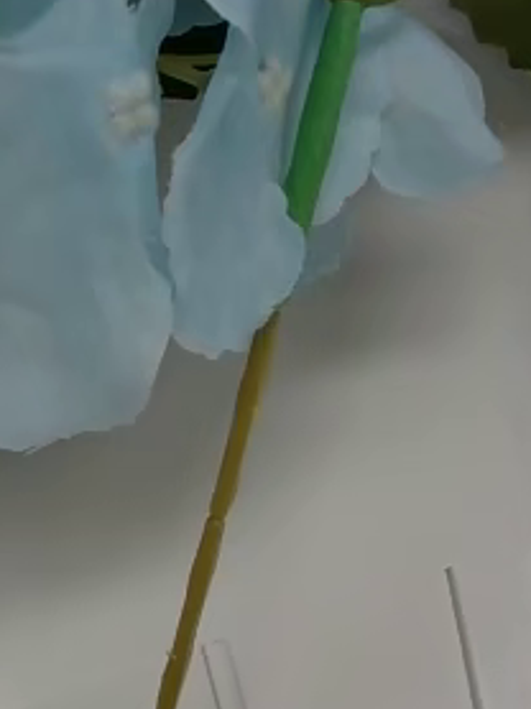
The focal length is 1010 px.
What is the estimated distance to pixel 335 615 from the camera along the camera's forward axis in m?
0.196

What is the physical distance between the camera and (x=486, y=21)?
7.90 inches

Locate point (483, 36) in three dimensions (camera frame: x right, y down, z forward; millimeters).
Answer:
(40, -59, 205)

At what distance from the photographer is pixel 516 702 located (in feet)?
0.686

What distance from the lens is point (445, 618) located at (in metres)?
0.204

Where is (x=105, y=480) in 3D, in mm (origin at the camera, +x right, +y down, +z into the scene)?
(-29, 23, 180)

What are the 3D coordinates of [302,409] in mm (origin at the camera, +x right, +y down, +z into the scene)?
(7, 11, 192)

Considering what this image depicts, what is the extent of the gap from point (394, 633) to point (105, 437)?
0.071 meters

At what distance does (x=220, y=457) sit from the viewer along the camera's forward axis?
0.188m

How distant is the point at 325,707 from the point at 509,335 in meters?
0.082

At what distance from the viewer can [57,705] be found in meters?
0.178

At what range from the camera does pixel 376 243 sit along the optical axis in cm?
19.7

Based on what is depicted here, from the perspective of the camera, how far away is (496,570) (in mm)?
207

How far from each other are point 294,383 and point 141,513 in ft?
0.123

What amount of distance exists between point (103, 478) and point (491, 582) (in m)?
0.083

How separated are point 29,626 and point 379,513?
0.233 ft

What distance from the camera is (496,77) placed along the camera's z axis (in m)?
0.206
